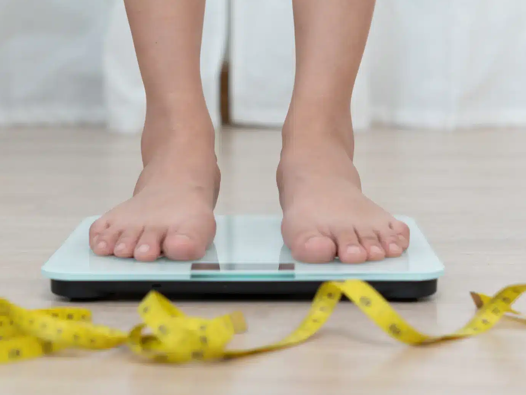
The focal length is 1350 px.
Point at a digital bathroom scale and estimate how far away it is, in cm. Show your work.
Location: (235, 268)
Edges: (42, 268), (443, 268)
Size in pixels = 443 − 42 = 401 px
Physical size ≈ 29.5 cm
Depth = focal length × physical size / size in pixels = 1350 × 29.5 / 401 = 99.3 cm
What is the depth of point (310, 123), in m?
1.152
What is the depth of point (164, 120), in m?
1.156
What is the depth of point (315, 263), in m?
1.016
